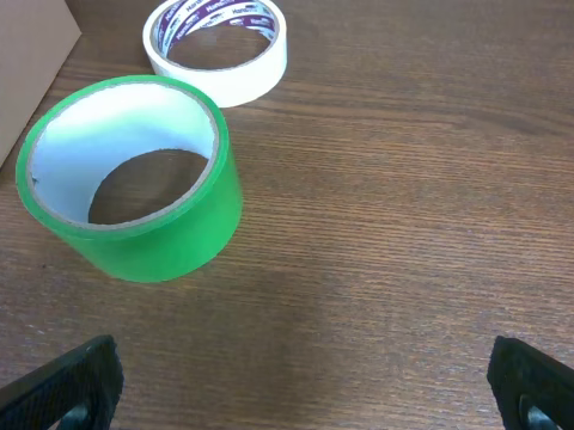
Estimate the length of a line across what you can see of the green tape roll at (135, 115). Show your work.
True span ≈ 9.8 cm
Edges: (105, 81), (149, 281)
Span in the image = √((149 − 105)² + (281 − 81)²) = 205 px
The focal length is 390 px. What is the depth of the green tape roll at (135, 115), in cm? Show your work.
Distance = focal length × true span / span in the image = 390 × 9.8 / 205 = 18.6 cm
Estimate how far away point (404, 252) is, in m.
0.20
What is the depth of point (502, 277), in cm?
19.5
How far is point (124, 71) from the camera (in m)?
0.26
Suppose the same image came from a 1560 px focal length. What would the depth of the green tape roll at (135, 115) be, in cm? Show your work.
Distance = focal length × true span / span in the image = 1560 × 9.8 / 205 = 74.6 cm
